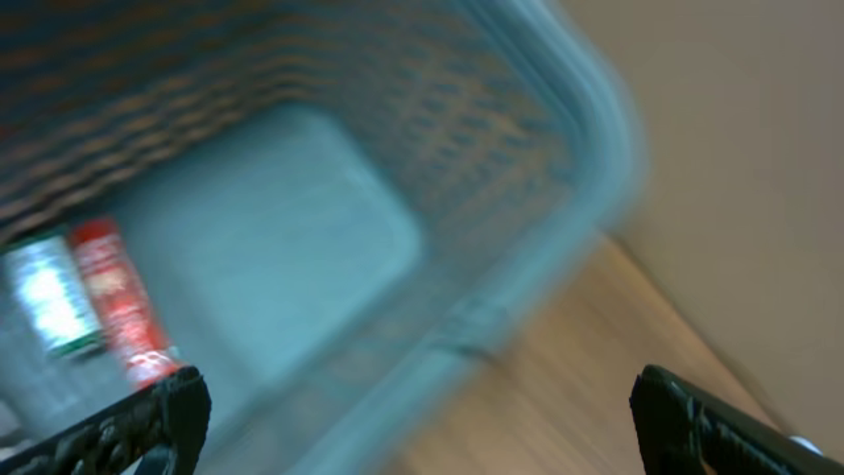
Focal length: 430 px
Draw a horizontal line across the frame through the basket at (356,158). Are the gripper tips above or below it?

below

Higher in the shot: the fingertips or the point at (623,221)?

the point at (623,221)

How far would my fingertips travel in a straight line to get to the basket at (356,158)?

approx. 37.4 cm

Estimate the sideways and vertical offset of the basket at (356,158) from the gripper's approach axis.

left 7.0 cm / down 4.9 cm

